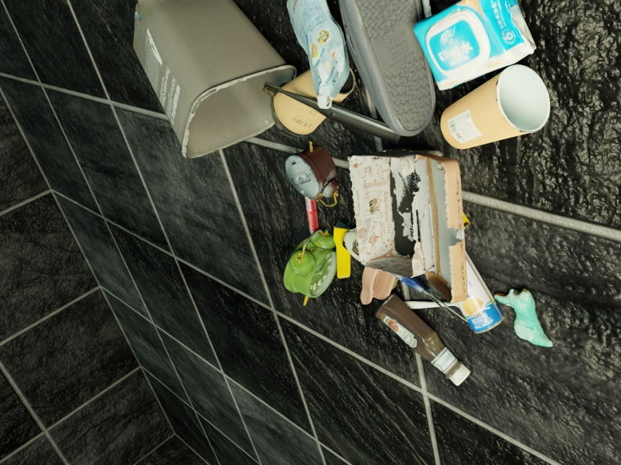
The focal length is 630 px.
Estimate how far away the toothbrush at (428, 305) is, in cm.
108.7
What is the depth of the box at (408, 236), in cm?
86.7
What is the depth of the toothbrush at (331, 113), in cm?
91.9
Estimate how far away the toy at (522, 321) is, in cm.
92.9
